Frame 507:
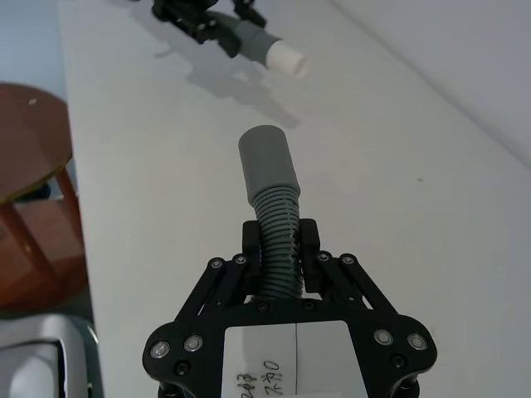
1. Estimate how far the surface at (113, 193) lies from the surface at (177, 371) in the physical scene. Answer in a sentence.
In the real scene, the surface at (177, 371) and the surface at (113, 193) are separated by 30.7 cm, point to point.
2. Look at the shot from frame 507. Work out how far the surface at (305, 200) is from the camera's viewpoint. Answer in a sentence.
The distance from the camera to the surface at (305, 200) comes out to 37.9 cm.
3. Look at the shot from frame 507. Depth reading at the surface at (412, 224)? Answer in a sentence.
Along the camera's viewing axis, the surface at (412, 224) is 34.6 cm out.
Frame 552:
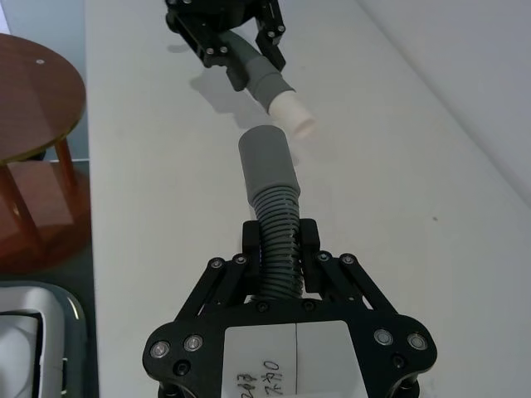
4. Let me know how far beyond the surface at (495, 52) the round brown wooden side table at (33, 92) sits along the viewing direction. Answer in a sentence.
Relative to the surface at (495, 52), the round brown wooden side table at (33, 92) is further back by 25.9 cm.
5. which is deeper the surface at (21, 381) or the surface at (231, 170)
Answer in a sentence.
Of the surface at (21, 381) and the surface at (231, 170), the camera is farther from the surface at (21, 381).
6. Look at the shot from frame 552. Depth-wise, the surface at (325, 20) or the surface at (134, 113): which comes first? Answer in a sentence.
Depth-wise, of the surface at (325, 20) and the surface at (134, 113), the nearer is the surface at (134, 113).
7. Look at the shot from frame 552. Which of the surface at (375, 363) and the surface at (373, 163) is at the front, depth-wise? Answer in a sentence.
Between the surface at (375, 363) and the surface at (373, 163), the one more in the foreground is the surface at (375, 363).
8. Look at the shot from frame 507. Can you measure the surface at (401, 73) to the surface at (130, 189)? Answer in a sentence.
The surface at (401, 73) and the surface at (130, 189) are 46.3 cm apart.
